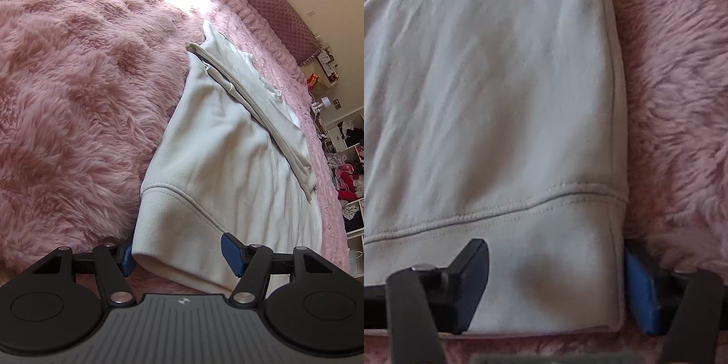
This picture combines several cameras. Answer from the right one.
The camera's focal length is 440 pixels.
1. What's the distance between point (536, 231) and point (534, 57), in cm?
9.0
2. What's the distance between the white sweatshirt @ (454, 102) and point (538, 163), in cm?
7.1
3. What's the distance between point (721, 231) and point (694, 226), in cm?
1.0
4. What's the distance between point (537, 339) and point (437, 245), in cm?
6.3
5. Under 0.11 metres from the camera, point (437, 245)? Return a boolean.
False
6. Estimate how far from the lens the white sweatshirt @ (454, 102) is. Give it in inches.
8.8
